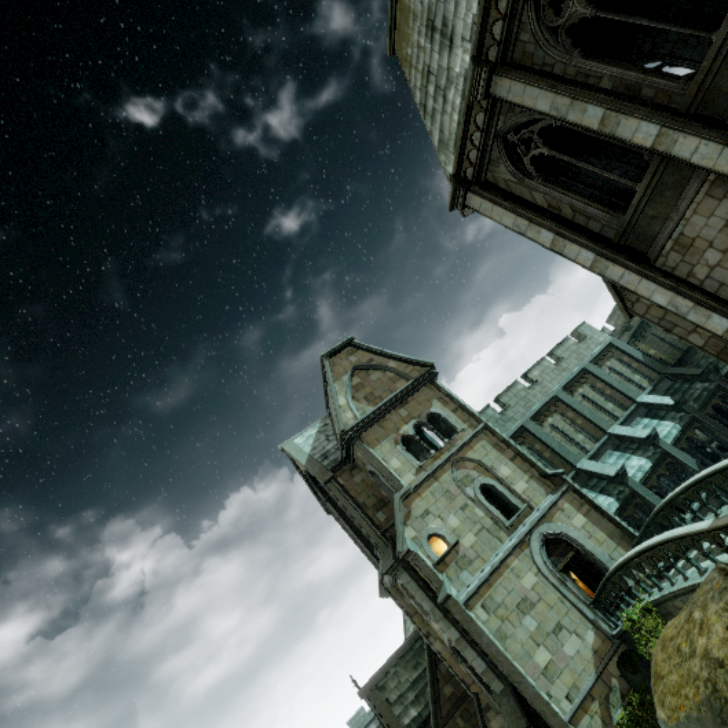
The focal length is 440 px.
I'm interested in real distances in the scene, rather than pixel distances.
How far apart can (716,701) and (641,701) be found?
13.9m

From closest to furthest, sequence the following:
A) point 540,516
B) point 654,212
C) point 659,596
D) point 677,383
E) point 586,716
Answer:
point 654,212 < point 659,596 < point 586,716 < point 540,516 < point 677,383

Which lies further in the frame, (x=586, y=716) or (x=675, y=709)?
(x=586, y=716)

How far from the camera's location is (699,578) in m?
12.1

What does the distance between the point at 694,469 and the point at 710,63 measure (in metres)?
19.9

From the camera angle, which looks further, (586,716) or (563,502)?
(563,502)

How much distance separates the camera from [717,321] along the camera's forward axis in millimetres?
10692

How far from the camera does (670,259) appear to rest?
11.2m

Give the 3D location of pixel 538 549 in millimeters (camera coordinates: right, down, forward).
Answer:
(7247, 7676, 18666)

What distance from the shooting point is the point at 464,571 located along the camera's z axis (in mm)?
18347

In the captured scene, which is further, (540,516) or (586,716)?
(540,516)

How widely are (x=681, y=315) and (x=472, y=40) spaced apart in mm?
9215

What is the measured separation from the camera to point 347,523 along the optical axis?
81.5 ft

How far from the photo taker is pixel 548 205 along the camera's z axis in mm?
13158

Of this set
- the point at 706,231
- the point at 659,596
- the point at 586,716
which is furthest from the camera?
the point at 586,716

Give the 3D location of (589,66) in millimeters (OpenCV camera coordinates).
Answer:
(5387, -7088, 10463)

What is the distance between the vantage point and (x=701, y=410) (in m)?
24.8

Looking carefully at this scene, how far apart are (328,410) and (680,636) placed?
23656mm

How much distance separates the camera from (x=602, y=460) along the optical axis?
24.2 m

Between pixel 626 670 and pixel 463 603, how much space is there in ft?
18.7

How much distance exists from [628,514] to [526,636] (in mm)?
8373

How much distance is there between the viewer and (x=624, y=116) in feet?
32.7

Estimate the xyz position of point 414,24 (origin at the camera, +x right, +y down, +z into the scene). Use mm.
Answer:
(1776, -11747, 14955)
